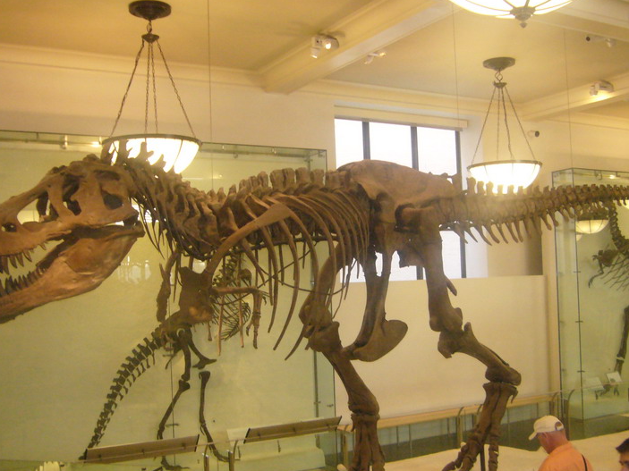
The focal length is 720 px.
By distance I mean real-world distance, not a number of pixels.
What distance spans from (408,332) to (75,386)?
3535mm

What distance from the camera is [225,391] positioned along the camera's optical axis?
6047 mm

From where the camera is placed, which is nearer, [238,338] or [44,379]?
[44,379]

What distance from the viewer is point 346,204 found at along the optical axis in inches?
175

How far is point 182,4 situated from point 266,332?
278 cm

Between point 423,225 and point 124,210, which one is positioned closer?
point 124,210

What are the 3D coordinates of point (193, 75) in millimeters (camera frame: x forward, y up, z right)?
(6672, 1456, -1097)

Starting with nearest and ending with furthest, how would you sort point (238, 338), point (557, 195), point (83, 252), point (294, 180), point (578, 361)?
point (83, 252) < point (294, 180) < point (557, 195) < point (238, 338) < point (578, 361)

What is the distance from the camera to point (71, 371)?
17.9ft

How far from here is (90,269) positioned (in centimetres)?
336

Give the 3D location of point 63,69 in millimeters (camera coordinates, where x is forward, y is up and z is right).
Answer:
(6220, 1398, -2115)

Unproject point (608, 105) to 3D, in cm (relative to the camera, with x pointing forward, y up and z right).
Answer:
(896, 164, 371)

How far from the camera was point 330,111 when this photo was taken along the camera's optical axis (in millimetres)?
7438

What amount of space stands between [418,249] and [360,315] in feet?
8.15

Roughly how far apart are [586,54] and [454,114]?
6.28ft

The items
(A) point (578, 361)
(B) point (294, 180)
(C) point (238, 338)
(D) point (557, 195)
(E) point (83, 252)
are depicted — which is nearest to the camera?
(E) point (83, 252)

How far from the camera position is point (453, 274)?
28.4ft

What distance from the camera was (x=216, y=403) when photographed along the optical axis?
19.6ft

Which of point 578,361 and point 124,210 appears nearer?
point 124,210

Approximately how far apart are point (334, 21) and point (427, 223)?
2.09m

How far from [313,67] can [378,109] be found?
1.84 meters

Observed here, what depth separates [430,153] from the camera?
872 centimetres

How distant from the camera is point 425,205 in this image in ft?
15.8
